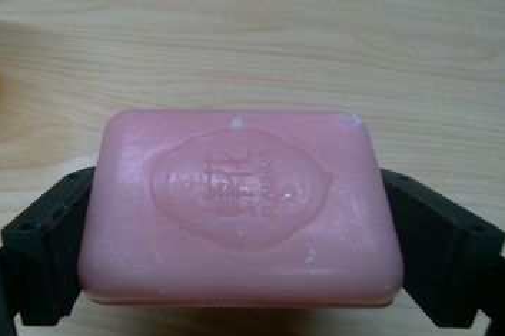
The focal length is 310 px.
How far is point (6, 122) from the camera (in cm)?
15.6
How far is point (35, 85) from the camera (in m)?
0.17
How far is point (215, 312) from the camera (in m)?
0.11
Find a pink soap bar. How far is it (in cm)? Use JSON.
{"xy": [239, 219], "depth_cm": 7.2}
